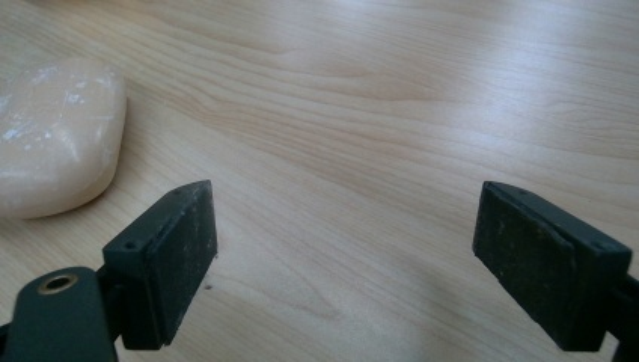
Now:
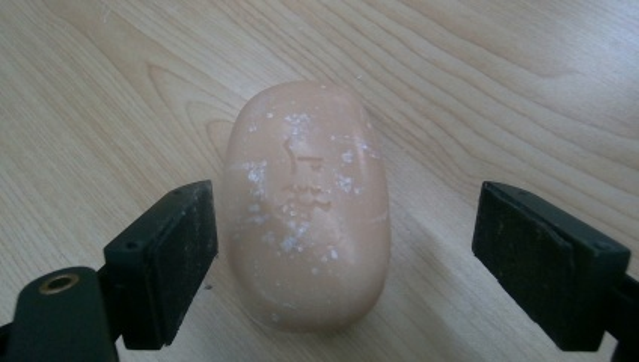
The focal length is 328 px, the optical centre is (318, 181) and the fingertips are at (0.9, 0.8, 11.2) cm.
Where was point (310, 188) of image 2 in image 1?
[41, 103]
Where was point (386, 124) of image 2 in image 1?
[153, 91]
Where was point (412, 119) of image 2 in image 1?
[174, 86]
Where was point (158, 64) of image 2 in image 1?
out of view
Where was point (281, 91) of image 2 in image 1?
[41, 60]
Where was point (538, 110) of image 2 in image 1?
[271, 71]
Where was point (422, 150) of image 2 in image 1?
[179, 102]
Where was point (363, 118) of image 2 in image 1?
[108, 70]
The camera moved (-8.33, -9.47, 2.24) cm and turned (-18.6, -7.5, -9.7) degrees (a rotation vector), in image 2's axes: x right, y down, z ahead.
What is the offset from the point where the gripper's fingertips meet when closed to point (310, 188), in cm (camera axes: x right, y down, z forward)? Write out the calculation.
Same point in image 1: (41, 103)
Lens distortion: small
With the camera's turn undone = (41, 103) rotated by (18.6, 7.5, 9.7) degrees = (97, -56)
Parallax in y = -56 - 188 = -244 px
Pixels from centre = -56 - 181 = -237 px
Depth = (focal length * move down - pixels from centre * move ahead) / parallax = (328 * (-9.47) - (-237) * 2.24) / (-244) = (-3106.16 - (-530.88)) / (-244) = -2575.28 / (-244) = 10.6 cm
Right of the camera = (x - centre x) * depth / focal length = (310 - 318) * 10.6 / 328 = -0.3 cm
Down from the camera = (y - centre y) * depth / focal length = (188 - 181) * 10.6 / 328 = 0.2 cm
Offset = (right, down, depth) - fingertips = (-0.3, 0.2, 10.6) - (0.9, 0.8, 11.2) = (-1.2, -0.6, -0.6) cm
Between the fingers? yes
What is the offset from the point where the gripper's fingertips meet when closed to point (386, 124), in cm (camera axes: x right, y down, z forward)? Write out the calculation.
Same point in image 1: (153, 91)
Lens distortion: small
With the camera's turn undone = (153, 91) rotated by (18.6, 7.5, 9.7) degrees = (210, -58)
Parallax in y = -58 - 124 = -182 px
Pixels from centre = -58 - 181 = -239 px
Depth = (focal length * move down - pixels from centre * move ahead) / parallax = (328 * (-9.47) - (-239) * 2.24) / (-182) = (-3106.16 - (-535.36)) / (-182) = -2570.8 / (-182) = 14.1 cm
Right of the camera = (x - centre x) * depth / focal length = (386 - 318) * 14.1 / 328 = 2.9 cm
Down from the camera = (y - centre y) * depth / focal length = (124 - 181) * 14.1 / 328 = -2.5 cm
Offset = (right, down, depth) - fingertips = (2.9, -2.5, 14.1) - (0.9, 0.8, 11.2) = (2.0, -3.3, 2.9) cm
Between the fingers? no
